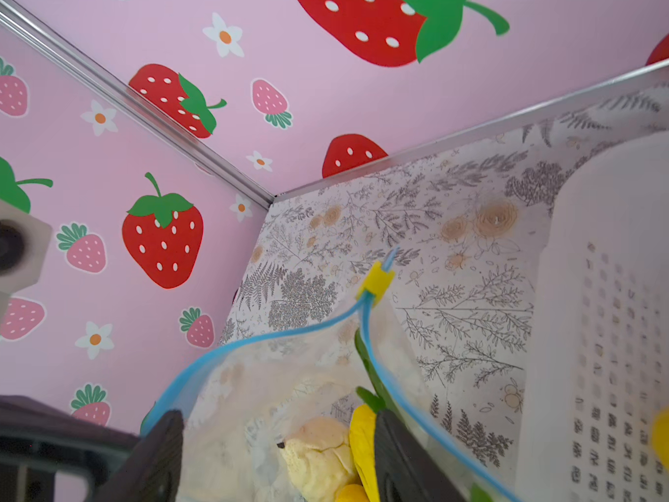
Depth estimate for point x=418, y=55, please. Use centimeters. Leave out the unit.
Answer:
40.7
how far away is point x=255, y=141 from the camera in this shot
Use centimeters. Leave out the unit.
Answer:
63.6
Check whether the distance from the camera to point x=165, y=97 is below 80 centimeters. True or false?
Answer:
true
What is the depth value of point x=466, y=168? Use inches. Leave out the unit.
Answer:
16.9
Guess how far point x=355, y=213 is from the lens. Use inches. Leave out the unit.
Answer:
21.1
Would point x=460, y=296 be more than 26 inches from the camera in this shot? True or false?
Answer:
false
